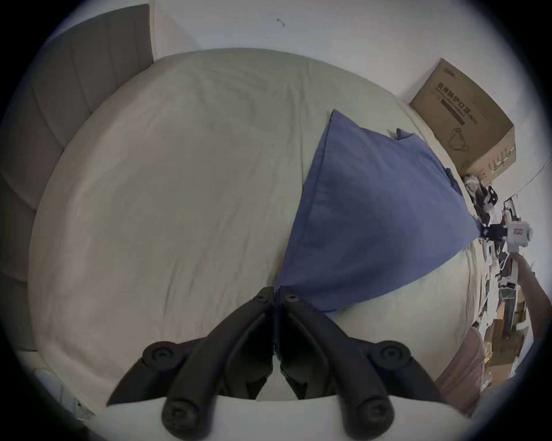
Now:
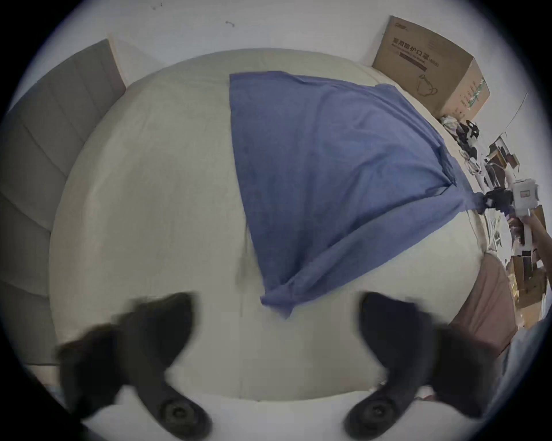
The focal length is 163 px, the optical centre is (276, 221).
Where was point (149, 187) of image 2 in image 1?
[138, 215]
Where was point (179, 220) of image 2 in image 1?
[172, 281]
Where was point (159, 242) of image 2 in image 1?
[145, 297]
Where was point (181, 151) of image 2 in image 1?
[187, 174]
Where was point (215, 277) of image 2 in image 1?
hidden
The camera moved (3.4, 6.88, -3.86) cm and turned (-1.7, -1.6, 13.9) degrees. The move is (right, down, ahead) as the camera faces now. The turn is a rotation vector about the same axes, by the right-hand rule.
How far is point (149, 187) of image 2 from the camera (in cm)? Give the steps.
In image 1: (138, 215)
Lens distortion: too large to triangulate
Estimated depth ≈ 17.3 cm
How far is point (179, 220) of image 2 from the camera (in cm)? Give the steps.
In image 1: (172, 281)
Lens distortion: too large to triangulate
Estimated depth ≈ 16.0 cm
